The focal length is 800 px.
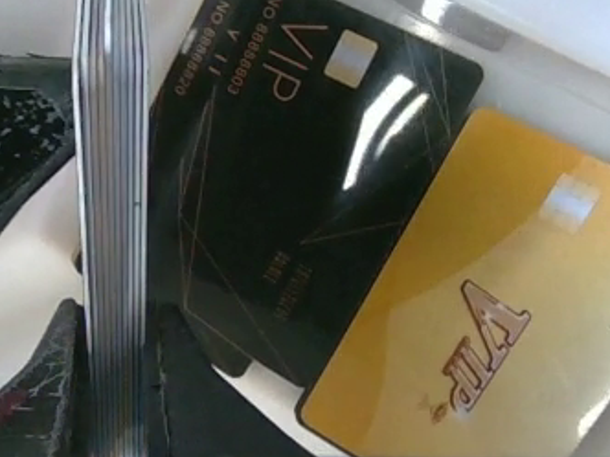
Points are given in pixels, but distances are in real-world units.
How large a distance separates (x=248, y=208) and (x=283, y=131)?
2.0cm

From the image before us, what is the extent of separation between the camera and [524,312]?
0.184m

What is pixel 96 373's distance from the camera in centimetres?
10.3

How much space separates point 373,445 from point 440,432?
0.016m

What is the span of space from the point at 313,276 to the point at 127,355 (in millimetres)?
82

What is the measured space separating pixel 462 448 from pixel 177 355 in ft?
0.327

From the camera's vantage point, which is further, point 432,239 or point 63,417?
point 432,239

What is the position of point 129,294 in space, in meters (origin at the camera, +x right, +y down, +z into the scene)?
(-0.025, 0.009, 0.110)

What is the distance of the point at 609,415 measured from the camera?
191 millimetres

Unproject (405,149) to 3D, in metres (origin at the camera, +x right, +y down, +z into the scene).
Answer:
(0.021, -0.018, 0.186)

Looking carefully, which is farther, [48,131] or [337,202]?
[337,202]

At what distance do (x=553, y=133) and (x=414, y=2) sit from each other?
1.64 inches

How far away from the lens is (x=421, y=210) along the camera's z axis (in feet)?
0.608

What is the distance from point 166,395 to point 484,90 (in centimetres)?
11.8

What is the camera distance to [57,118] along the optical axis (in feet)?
0.461

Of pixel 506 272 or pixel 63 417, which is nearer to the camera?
pixel 63 417

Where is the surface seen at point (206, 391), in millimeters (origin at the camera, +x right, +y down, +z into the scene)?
(-12, 20, 99)

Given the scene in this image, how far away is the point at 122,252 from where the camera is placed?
104mm

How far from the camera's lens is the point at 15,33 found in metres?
0.146

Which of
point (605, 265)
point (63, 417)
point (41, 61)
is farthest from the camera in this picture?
point (605, 265)

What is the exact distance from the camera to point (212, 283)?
19.9cm

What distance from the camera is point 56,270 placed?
0.711 ft

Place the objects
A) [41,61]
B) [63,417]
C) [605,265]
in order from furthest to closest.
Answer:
1. [605,265]
2. [41,61]
3. [63,417]
